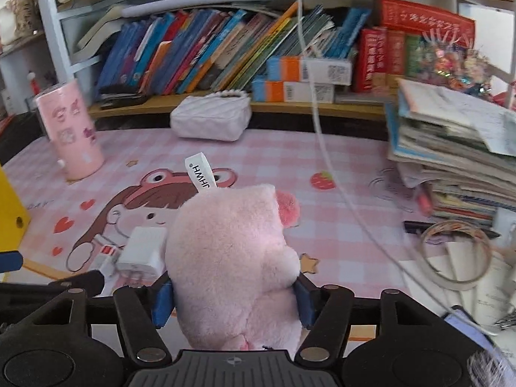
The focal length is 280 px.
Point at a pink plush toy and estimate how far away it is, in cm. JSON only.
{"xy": [235, 258], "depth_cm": 10.9}
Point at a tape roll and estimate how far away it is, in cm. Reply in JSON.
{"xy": [455, 255], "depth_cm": 21.7}
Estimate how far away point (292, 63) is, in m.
0.415
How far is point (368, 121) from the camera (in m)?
0.438
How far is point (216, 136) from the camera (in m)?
0.436
